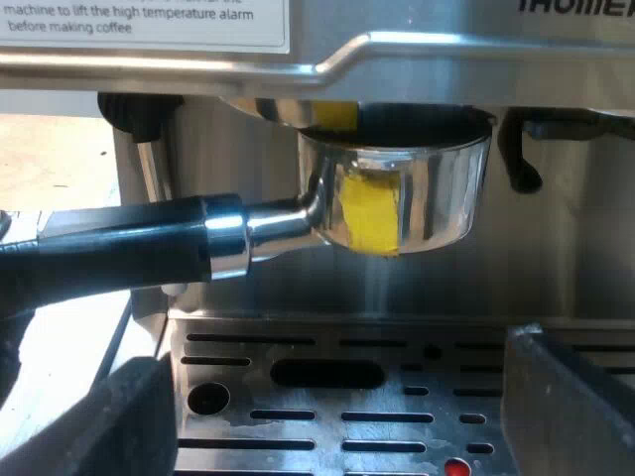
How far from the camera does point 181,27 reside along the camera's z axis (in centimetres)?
13.9

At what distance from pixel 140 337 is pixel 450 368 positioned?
16.2 cm

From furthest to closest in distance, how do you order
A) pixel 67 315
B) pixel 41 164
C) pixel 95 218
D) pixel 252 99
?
1. pixel 41 164
2. pixel 67 315
3. pixel 95 218
4. pixel 252 99

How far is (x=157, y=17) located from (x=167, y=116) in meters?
0.127

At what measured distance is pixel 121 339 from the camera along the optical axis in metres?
0.320

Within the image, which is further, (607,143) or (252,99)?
(607,143)

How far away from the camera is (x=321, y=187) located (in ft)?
0.618

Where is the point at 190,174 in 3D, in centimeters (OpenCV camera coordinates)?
(-6.4, -3.5, 28.5)

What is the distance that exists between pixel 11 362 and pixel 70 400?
12.2 centimetres

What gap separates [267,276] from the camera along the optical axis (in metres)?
0.321

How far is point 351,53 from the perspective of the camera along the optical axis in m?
0.142

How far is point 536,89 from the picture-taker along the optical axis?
147 millimetres

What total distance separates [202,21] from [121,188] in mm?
169

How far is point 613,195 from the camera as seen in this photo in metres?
0.295

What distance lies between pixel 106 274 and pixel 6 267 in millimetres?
27

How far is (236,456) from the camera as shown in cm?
26.2

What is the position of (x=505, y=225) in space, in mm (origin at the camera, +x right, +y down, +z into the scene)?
(90, -12, 304)

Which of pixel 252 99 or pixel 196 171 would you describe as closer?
pixel 252 99

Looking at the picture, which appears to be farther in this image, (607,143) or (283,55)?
(607,143)

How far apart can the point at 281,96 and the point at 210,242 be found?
6.0cm

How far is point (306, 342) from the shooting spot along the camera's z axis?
319mm

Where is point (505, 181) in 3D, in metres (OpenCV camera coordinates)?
(0.086, -0.032, 0.291)

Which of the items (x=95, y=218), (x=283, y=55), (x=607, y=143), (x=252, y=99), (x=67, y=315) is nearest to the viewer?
(x=283, y=55)
